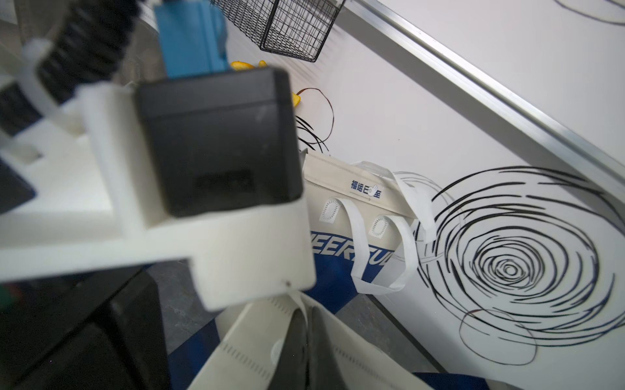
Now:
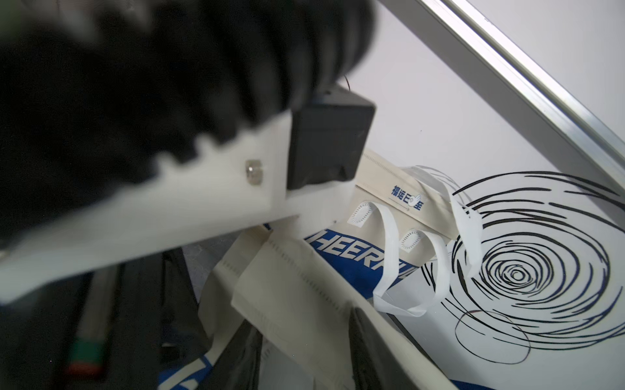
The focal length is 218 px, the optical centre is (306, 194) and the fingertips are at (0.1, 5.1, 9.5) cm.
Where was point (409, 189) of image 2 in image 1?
[366, 182]
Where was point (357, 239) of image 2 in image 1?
[332, 234]
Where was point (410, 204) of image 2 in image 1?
[370, 194]
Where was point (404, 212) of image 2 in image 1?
[366, 202]
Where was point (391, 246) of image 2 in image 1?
[358, 233]
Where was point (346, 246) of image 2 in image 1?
[324, 243]
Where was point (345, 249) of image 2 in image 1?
[324, 246]
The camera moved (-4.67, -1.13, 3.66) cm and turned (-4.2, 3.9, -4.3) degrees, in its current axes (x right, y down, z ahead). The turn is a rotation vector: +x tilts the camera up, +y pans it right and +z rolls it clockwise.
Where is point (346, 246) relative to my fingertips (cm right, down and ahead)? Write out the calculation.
Match in image 1: (324, 243)
Lens distortion: small
Corrected for the turn = (324, 243) rotated by (4.2, -3.9, 4.3) degrees = (306, 227)
Shift in x = 306 − 346 = -40 px
Pixels from centre = 306 − 306 = 0 px
Depth = (focal length × move right − pixels from centre × move ahead) / shift = (218 × (-4.67) − 0 × 3.66) / (-40) = (-1018.06 − 0) / (-40) = -1018.06 / (-40) = 25.5 cm
Right of the camera ≈ 4.7 cm
Down from the camera ≈ 5.7 cm
Offset = (right, down, depth) − fingertips = (4.7, 5.7, 25.5) − (0.1, 5.1, 9.5) = (4.6, 0.6, 16.0) cm
Would the fingertips close on that exact spot? no
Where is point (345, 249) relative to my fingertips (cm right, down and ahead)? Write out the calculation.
Match in image 1: (324, 246)
Lens distortion: small
Corrected for the turn = (324, 246) rotated by (4.2, -3.9, 4.3) degrees = (306, 230)
Shift in x = 306 − 345 = -39 px
Pixels from centre = 306 − 306 = 0 px
Depth = (focal length × move right − pixels from centre × move ahead) / shift = (218 × (-4.67) − 0 × 3.66) / (-39) = (-1018.06 − 0) / (-39) = -1018.06 / (-39) = 26.1 cm
Right of the camera ≈ 4.7 cm
Down from the camera ≈ 6.2 cm
Offset = (right, down, depth) − fingertips = (4.7, 6.2, 26.1) − (0.1, 5.1, 9.5) = (4.6, 1.1, 16.6) cm
Would the fingertips close on that exact spot? no
